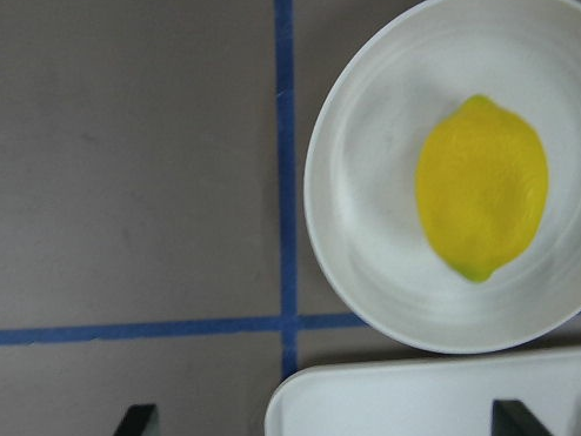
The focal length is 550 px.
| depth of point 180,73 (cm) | 29.2 |
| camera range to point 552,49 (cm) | 29.6 |
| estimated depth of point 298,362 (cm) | 34.0 |
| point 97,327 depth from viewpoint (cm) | 32.2 |
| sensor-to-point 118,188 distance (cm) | 30.4 |
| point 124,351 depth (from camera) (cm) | 32.8 |
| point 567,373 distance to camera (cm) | 35.5 |
